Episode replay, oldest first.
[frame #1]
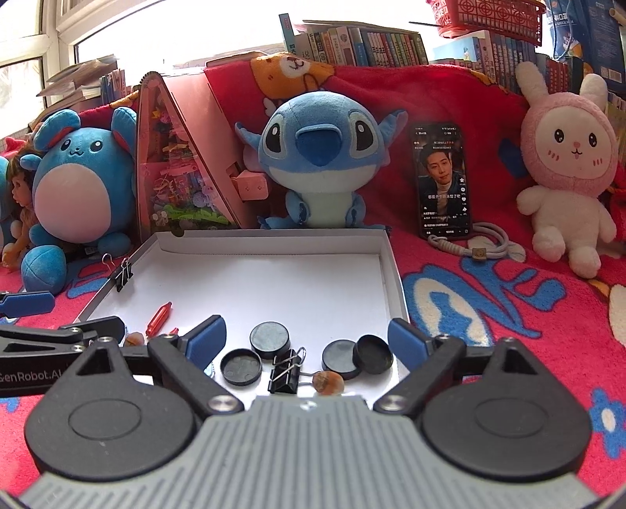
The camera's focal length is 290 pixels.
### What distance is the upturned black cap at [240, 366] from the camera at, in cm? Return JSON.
{"result_cm": 21.5}

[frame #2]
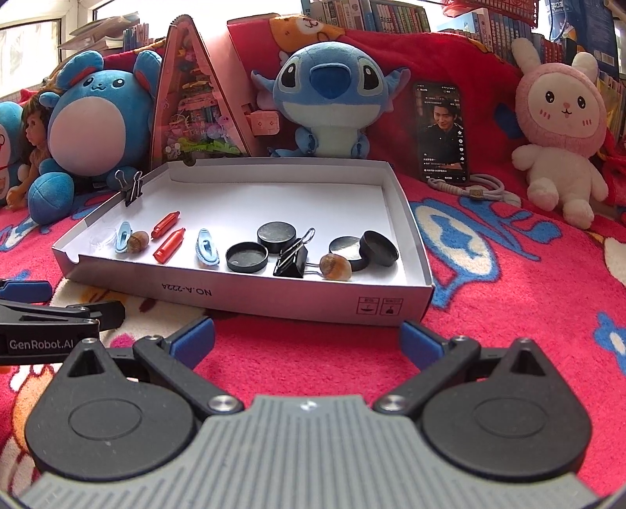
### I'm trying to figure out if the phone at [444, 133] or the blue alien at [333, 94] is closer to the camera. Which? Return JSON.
{"result": "blue alien"}

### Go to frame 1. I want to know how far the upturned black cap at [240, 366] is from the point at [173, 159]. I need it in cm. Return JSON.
{"result_cm": 26.5}

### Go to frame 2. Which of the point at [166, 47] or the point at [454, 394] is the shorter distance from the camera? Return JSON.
{"result": "point at [454, 394]"}

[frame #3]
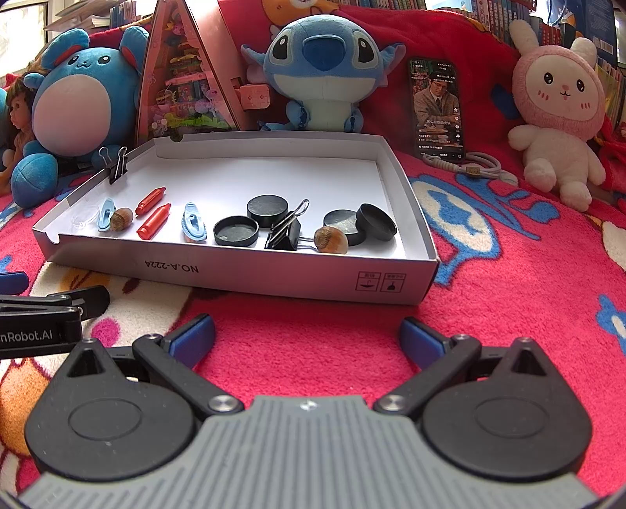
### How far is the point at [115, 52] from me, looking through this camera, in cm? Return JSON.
{"result_cm": 28.8}

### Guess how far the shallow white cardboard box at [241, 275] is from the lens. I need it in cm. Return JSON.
{"result_cm": 15.7}

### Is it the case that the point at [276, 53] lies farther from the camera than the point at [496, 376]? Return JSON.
{"result": true}

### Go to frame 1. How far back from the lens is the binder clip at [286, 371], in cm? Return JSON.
{"result_cm": 19.5}

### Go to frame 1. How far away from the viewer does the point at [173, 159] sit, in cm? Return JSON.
{"result_cm": 33.0}

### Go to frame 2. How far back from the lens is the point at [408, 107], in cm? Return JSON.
{"result_cm": 38.4}

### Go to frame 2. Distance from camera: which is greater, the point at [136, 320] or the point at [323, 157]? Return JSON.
{"result": "point at [323, 157]"}

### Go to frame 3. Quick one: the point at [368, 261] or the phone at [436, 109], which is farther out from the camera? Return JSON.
{"result": "phone at [436, 109]"}

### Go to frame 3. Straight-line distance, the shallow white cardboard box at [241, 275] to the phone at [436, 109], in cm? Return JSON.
{"result_cm": 36.5}

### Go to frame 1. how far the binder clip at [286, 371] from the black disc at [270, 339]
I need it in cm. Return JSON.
{"result_cm": 4.2}

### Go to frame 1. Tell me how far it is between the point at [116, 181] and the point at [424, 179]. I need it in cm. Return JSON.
{"result_cm": 42.7}

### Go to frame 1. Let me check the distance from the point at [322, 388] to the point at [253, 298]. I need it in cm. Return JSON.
{"result_cm": 12.9}

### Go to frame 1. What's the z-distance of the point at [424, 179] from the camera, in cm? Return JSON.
{"result_cm": 36.8}

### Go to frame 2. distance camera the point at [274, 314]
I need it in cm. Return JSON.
{"result_cm": 17.6}

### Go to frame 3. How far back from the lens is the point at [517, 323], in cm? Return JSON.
{"result_cm": 14.6}

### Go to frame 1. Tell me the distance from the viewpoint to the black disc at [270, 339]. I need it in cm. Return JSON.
{"result_cm": 23.2}

